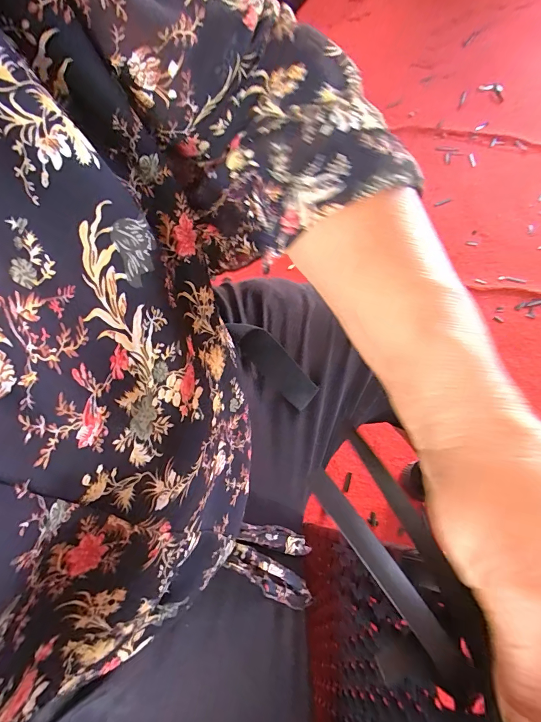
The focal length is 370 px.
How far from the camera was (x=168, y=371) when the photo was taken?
183 mm

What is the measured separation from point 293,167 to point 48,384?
0.448 feet

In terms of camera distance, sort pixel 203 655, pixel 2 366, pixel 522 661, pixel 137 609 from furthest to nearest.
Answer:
pixel 203 655 > pixel 137 609 > pixel 2 366 > pixel 522 661

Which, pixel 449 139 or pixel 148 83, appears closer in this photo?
pixel 148 83

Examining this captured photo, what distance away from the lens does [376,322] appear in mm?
150

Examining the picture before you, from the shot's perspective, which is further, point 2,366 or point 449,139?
point 449,139

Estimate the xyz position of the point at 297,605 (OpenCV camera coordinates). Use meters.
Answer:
(0.025, 0.225, 0.336)

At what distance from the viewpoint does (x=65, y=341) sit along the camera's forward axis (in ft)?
0.464

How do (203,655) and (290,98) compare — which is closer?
(290,98)

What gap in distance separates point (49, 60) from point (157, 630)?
31.8 cm

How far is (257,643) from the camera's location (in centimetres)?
30.6

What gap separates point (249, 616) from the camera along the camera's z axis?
304mm

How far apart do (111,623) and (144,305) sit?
6.88 inches

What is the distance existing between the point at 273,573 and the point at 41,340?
11.10 inches

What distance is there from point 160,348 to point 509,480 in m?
0.146

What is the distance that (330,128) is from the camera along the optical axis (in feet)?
0.524

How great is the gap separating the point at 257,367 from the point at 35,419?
0.230 metres

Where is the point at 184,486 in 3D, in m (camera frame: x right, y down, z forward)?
(-0.049, 0.071, 0.207)

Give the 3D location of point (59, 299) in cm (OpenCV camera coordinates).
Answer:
(-8.1, -2.3, 14.0)

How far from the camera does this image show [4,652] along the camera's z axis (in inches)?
6.06

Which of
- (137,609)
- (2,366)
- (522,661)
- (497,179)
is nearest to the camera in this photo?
(522,661)

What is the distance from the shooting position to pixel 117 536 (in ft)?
0.592

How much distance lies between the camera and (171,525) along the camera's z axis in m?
0.203
